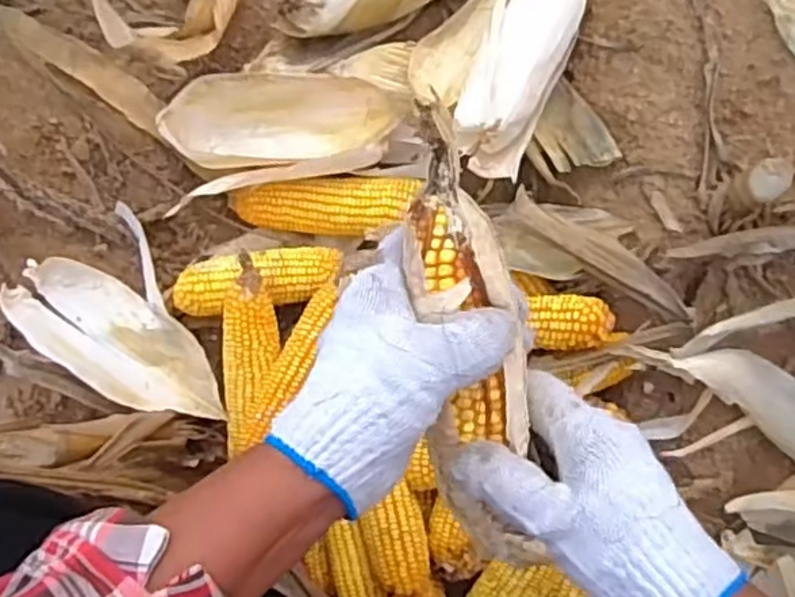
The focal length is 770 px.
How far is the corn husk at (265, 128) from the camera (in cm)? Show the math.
Opposite edges: (156, 120), (399, 120)
Actual size ≈ 22.9 cm
Apparent size = 399 - 156 = 243 px
Depth = focal length · actual size / apparent size = 770 · 22.9 / 243 = 72.6 cm
